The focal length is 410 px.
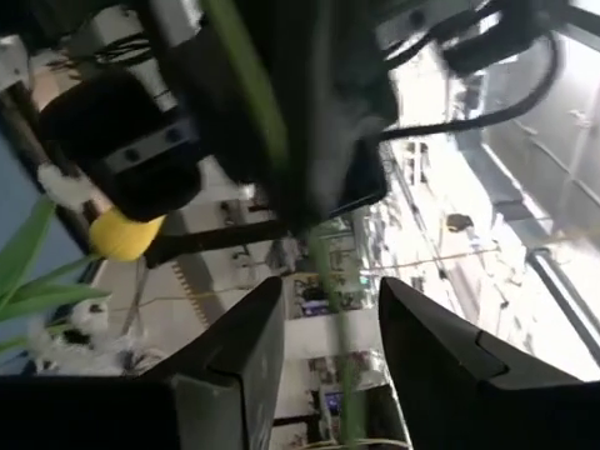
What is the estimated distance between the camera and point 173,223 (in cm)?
317.0

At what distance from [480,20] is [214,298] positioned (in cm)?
388.7

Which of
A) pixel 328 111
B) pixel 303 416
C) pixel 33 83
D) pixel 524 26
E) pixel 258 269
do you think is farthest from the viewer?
pixel 258 269

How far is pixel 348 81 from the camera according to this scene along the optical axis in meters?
0.127

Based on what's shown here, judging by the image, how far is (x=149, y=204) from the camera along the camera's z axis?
0.589ft

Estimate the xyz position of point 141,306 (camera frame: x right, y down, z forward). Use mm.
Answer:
(-993, 515, 2509)

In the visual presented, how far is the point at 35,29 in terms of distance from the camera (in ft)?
1.611

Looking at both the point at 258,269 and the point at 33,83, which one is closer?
the point at 33,83

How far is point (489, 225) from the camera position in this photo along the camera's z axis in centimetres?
395.2

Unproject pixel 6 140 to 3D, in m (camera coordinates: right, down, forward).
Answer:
(-0.397, -0.114, 0.537)

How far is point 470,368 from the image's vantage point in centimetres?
6.1

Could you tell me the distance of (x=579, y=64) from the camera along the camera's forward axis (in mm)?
2985

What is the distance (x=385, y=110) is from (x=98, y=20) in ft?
1.579

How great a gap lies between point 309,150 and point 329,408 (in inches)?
122.17

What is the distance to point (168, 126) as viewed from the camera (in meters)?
0.168

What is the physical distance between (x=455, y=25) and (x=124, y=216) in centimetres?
16.0

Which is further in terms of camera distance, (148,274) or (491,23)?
(148,274)
